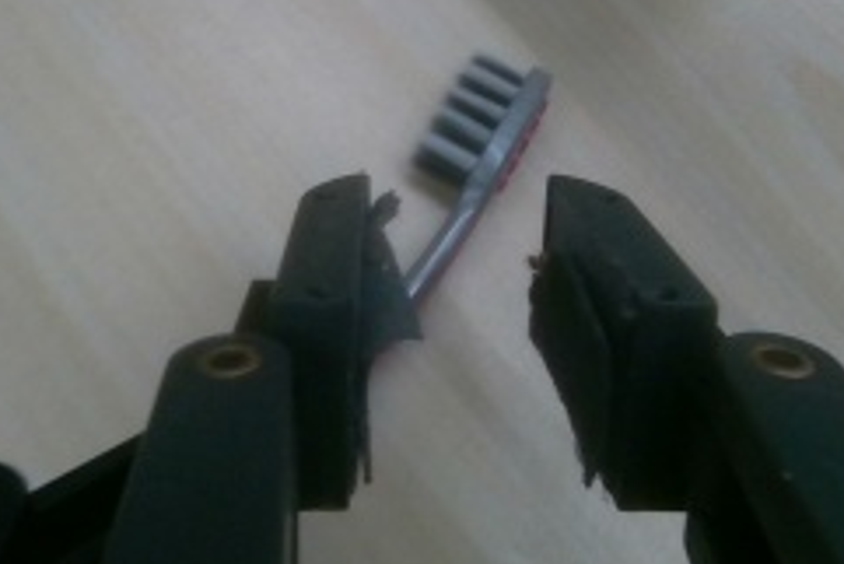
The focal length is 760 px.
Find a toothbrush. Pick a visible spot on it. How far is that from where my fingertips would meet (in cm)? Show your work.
Where the fingertips would meet: at (447, 229), depth: about 11.2 cm
Toothbrush: at (488, 117), depth: about 15.2 cm
Forward = object depth - fingertip depth = 15.2 - 11.2 = 4.0 cm
Right of the fingertips: about 1.1 cm
Down from the fingertips: about -2.0 cm
Total distance = sqrt(forward^2 + right^2 + down^2) = sqrt(4.0^2 + 1.1^2 + (-2.0)^2) = 4.6 cm
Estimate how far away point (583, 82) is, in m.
0.159
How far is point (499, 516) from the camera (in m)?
0.131
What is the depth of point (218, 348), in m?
0.071
